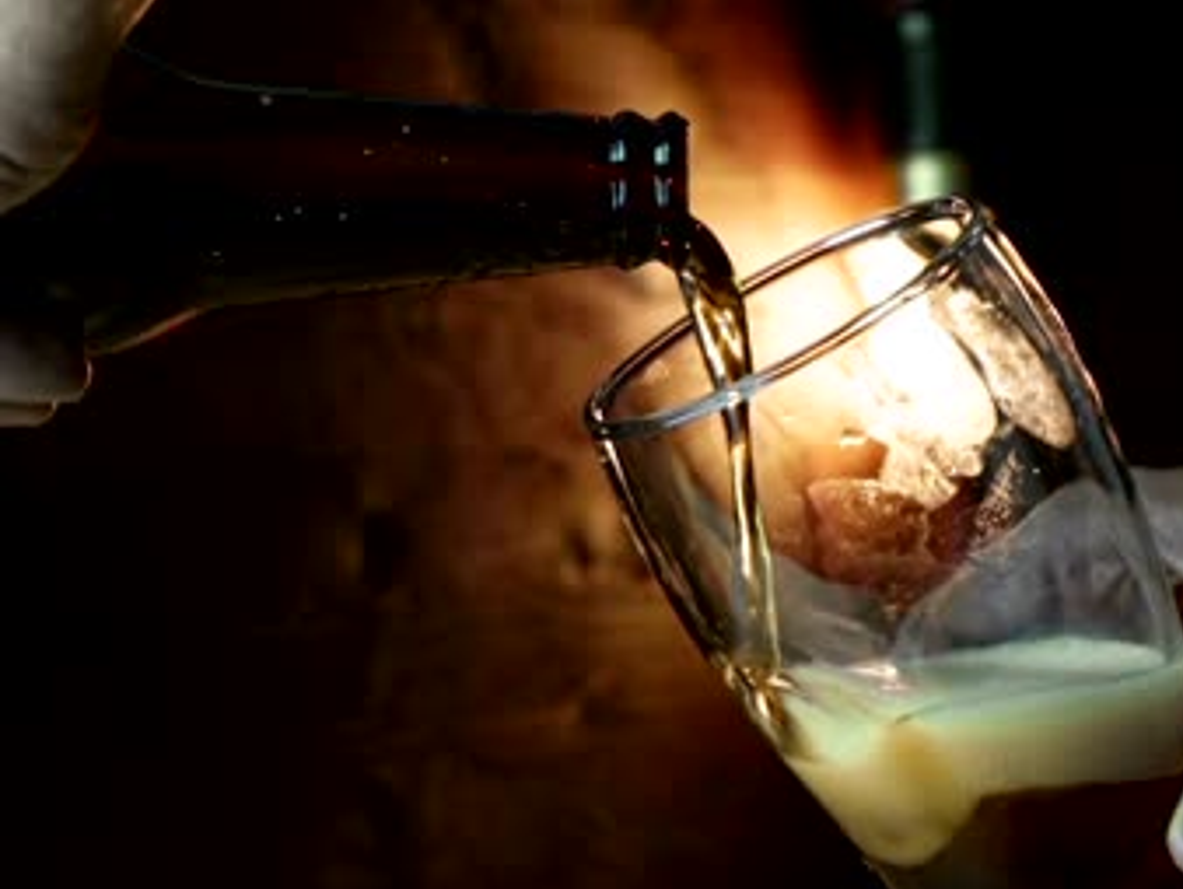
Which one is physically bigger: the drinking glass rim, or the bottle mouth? The drinking glass rim.
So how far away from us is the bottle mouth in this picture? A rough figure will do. 54 centimeters.
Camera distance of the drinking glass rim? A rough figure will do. 47 centimeters.
